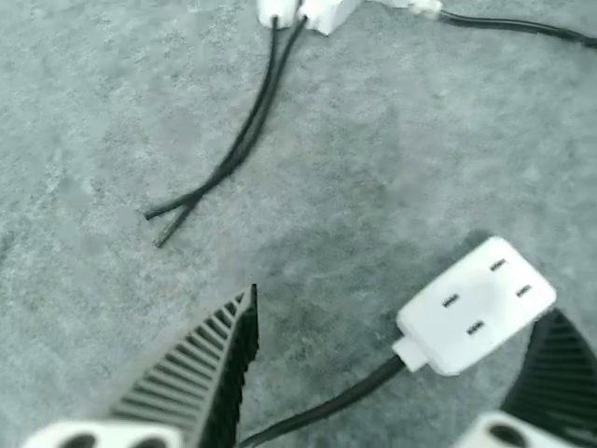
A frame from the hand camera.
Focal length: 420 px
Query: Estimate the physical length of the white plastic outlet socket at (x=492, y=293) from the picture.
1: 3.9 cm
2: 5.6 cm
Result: 2
